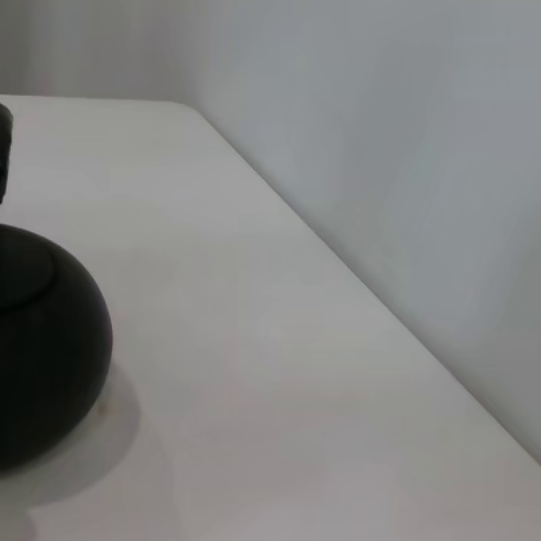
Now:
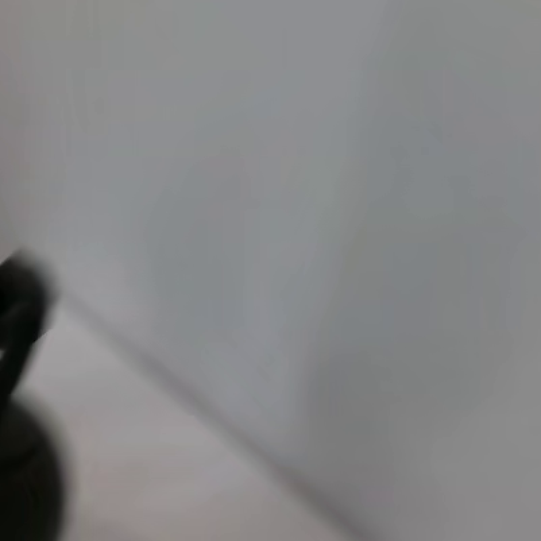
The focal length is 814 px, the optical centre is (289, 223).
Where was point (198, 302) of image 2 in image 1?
[358, 181]
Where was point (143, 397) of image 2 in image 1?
[288, 268]
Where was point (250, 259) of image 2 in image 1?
[426, 146]
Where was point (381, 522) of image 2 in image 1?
[528, 448]
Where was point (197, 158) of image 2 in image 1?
[384, 24]
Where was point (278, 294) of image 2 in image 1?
[453, 190]
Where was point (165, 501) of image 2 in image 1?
[306, 381]
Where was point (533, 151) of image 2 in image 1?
out of view
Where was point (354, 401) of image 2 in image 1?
[522, 319]
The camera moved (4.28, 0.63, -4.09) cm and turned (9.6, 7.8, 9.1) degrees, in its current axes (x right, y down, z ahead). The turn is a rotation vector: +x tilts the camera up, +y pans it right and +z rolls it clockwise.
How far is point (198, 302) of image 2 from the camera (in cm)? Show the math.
Match in image 1: (358, 181)
Lens distortion: small
With the camera's turn undone = (358, 181) rotated by (-9.6, -7.8, -9.1) degrees = (251, 316)
Disparity in x = 251 − 198 = 53 px
Pixels from centre = 251 − 289 = -38 px
Depth = (focal length × move right − pixels from centre × move ahead) ÷ disparity = (814 × 4.28 − (-38) × (-4.09)) ÷ 53 = (3483.92 − 155.42) ÷ 53 = 3328.5 ÷ 53 = 62.8 cm
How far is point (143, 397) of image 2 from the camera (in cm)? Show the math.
Match in image 1: (288, 268)
Lens distortion: small
With the camera's turn undone = (288, 268) rotated by (-9.6, -7.8, -9.1) degrees = (194, 417)
Disparity in x = 194 − 143 = 51 px
Pixels from centre = 194 − 289 = -95 px
Depth = (focal length × move right − pixels from centre × move ahead) ÷ disparity = (814 × 4.28 − (-95) × (-4.09)) ÷ 51 = (3483.92 − 388.55) ÷ 51 = 3095.37 ÷ 51 = 60.7 cm
